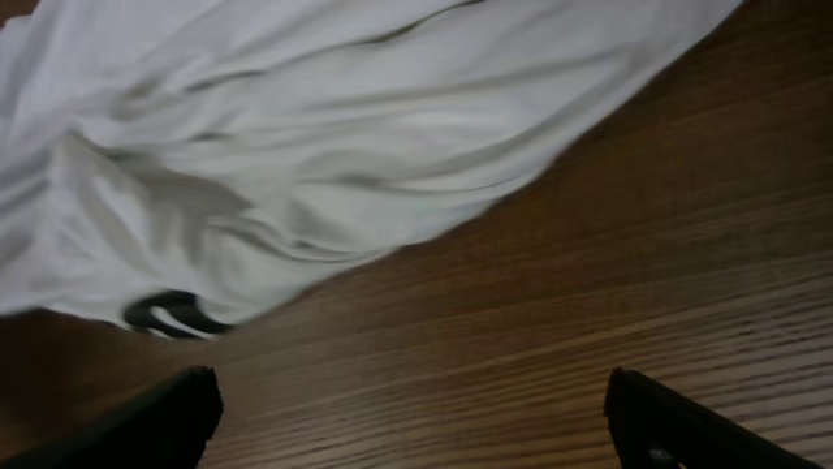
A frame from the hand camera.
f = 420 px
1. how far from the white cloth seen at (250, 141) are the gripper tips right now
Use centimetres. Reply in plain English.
Distance is 19.7 centimetres.
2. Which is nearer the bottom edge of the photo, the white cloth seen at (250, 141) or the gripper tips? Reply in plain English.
The gripper tips are closer to the bottom edge than the white cloth seen at (250, 141).
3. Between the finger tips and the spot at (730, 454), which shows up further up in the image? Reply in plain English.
In the image, the finger tips appear further up.
